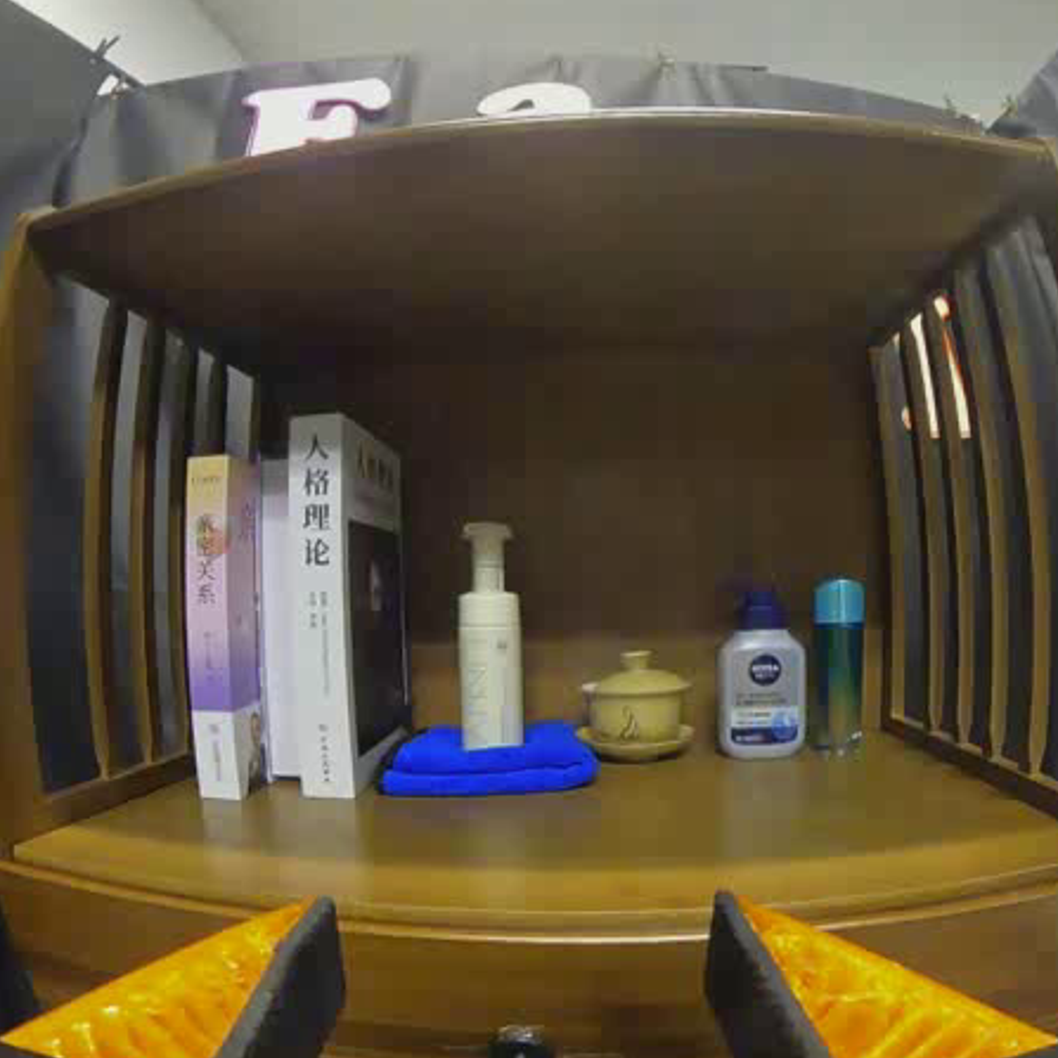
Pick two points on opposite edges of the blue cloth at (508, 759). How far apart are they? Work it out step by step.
Physical span ≈ 12.7 cm
Edge pixels: (386, 765), (591, 755)
Span in pixels = √((591 - 386)² + (765 - 755)²) = 205 px
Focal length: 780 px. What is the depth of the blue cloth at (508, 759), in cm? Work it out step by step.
Depth = focal length × physical span / span in pixels = 780 × 12.7 / 205 = 48.3 cm
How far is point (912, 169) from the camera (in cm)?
30.9
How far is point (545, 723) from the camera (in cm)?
61.5
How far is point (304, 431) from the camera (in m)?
0.462
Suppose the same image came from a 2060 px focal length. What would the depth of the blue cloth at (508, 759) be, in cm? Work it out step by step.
Depth = focal length × physical span / span in pixels = 2060 × 12.7 / 205 = 127.6 cm
